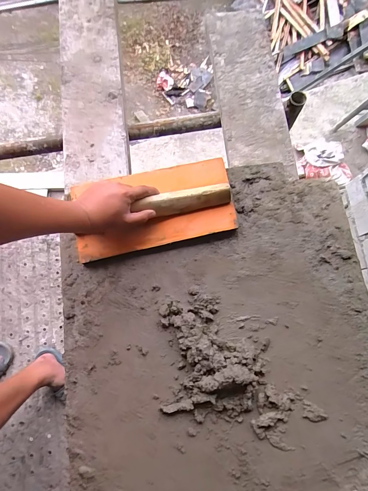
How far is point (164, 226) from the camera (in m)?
0.555
